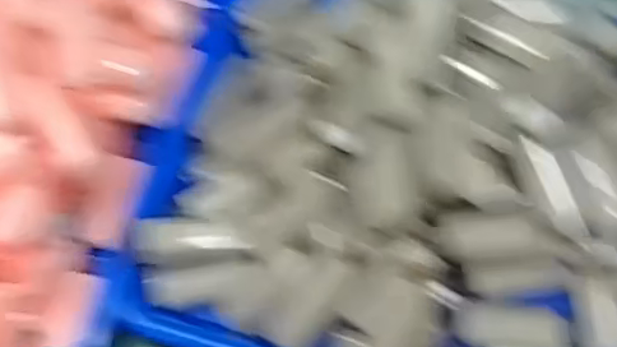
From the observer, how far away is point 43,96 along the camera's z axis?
358 mm

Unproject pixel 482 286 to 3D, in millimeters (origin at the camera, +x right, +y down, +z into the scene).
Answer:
(88, 58, 360)

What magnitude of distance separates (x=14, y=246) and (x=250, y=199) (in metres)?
0.116

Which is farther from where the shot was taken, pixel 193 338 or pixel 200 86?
pixel 200 86

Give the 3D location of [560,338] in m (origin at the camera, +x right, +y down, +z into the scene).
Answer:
(0.127, 0.083, 0.355)

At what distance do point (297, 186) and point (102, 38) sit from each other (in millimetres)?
130

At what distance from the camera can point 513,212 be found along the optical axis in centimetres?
33.8

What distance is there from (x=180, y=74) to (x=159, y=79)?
0.013 m

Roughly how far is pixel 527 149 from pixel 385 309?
0.326ft

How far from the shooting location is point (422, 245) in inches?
13.28

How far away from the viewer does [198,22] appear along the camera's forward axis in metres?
0.417

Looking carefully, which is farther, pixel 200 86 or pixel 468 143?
pixel 200 86

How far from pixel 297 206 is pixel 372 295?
0.060m

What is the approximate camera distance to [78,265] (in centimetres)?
36.7

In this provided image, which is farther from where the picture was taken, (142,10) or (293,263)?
(142,10)

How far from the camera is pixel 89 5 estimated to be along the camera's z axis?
39.2 centimetres

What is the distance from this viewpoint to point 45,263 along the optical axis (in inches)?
14.01

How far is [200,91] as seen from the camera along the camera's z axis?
402 mm

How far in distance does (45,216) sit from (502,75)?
9.35 inches

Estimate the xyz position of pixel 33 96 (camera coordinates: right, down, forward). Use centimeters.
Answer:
(-13.3, -3.6, 35.5)

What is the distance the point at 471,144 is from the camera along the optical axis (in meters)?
0.343
